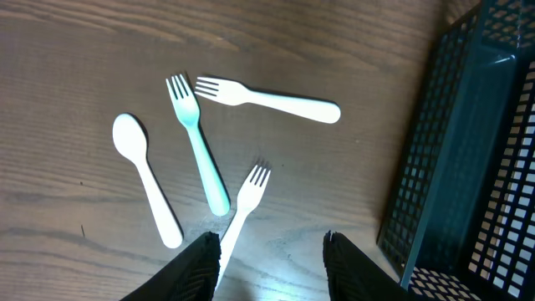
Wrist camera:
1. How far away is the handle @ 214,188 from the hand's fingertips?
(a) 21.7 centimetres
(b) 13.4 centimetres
(a)
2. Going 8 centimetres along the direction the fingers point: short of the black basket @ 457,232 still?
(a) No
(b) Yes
(b)
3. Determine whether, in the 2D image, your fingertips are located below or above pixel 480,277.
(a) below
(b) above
(b)
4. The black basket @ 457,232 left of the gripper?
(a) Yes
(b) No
(b)
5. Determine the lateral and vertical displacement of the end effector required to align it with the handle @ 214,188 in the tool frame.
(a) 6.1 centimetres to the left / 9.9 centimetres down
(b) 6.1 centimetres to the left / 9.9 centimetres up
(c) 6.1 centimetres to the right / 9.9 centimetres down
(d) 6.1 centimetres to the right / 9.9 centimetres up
(a)
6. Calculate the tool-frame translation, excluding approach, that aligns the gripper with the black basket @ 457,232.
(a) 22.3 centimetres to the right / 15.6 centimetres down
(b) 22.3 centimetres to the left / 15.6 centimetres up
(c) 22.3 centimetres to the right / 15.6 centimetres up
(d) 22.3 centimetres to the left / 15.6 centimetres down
(a)
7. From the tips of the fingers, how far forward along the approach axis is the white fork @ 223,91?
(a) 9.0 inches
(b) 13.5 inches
(a)
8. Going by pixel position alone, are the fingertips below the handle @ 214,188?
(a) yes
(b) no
(a)
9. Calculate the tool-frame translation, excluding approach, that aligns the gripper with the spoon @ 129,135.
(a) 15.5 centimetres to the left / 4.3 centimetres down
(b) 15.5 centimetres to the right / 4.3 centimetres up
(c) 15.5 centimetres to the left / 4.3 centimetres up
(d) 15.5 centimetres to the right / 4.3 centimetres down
(a)
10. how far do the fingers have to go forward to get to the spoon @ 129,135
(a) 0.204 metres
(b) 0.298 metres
(a)
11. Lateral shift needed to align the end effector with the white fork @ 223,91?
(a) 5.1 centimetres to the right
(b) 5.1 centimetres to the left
(b)
